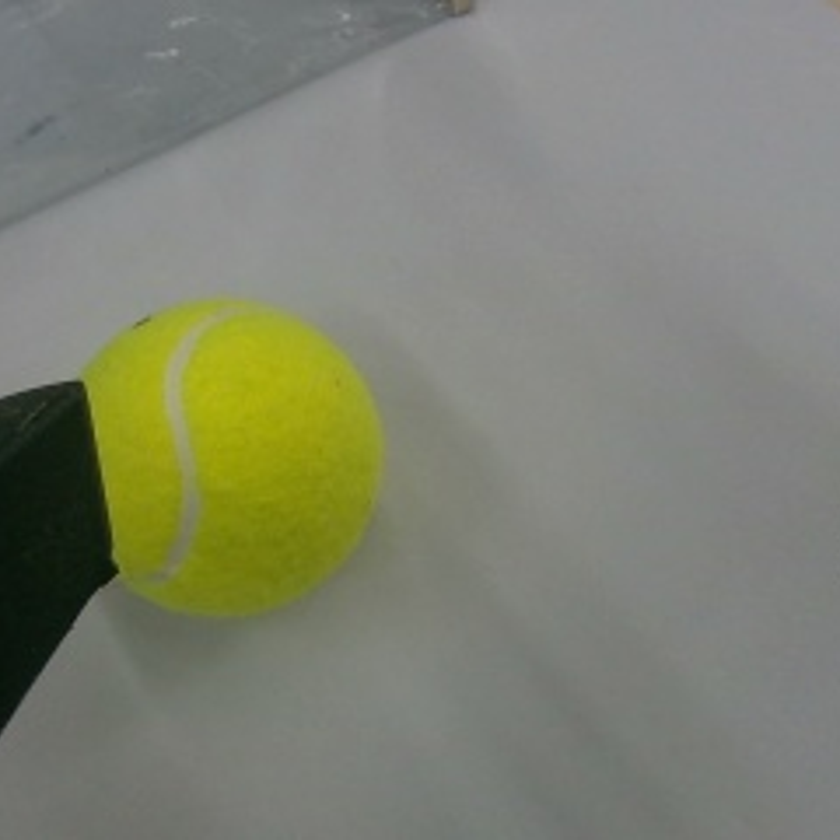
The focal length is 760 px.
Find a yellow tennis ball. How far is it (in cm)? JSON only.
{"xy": [232, 407], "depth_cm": 13.9}
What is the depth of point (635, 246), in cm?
23.5
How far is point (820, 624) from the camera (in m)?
0.180
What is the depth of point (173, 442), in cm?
13.6
